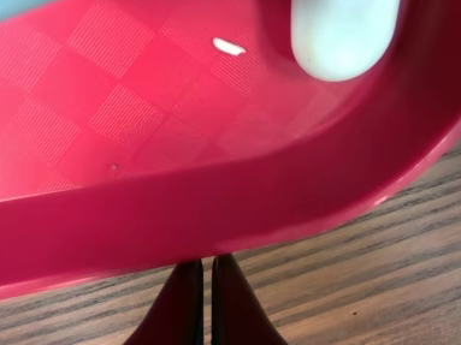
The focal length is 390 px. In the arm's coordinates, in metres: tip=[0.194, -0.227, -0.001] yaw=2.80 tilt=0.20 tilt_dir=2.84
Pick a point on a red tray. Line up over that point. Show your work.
Red tray: at (64, 150)
Where the gripper would land: (198, 231)
Gap right in the picture ≈ -0.031 m
Gap up in the picture ≈ 0.028 m
Picture right, in the arm's axes = (cos(yaw), sin(yaw)) = (cos(2.80), sin(2.80)) = (-0.942, 0.335)
Picture up, in the arm's axes = (-sin(yaw), cos(yaw)) = (-0.335, -0.942)
Move = gap right × picture right + gap up × picture up = -0.031 × (-0.942, 0.335) + 0.028 × (-0.335, -0.942) = (0.020, -0.037) m
Goal = tip + move = (0.194, -0.227) + (0.020, -0.037) = (0.214, -0.264) m
Length of the move = √(0.020² + (-0.037)²) = 0.042 m
Lined up before moving (within 0.02 m)? 0.042 ≥ 0.02, so no
